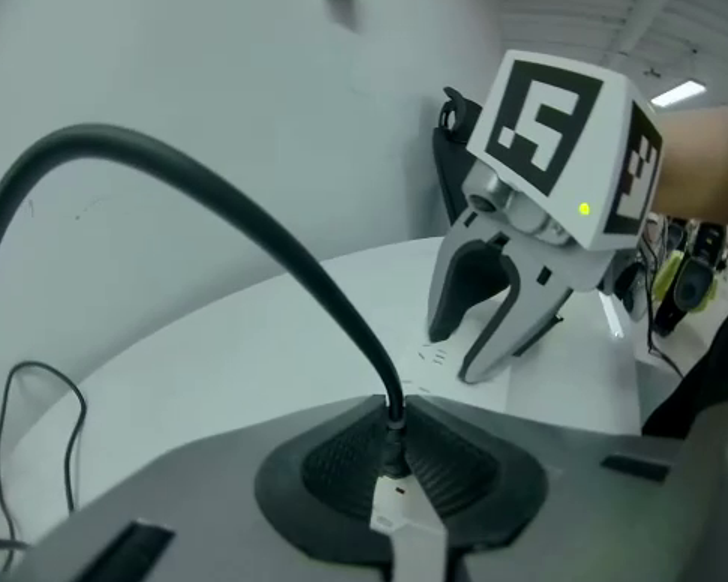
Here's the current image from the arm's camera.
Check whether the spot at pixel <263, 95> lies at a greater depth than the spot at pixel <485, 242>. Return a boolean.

true

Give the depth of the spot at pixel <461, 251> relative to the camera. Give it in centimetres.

16.2

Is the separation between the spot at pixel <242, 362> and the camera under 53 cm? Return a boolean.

true

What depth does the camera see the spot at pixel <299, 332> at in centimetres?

25.6

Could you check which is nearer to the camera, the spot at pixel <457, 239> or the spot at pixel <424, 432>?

spot at pixel <424, 432>

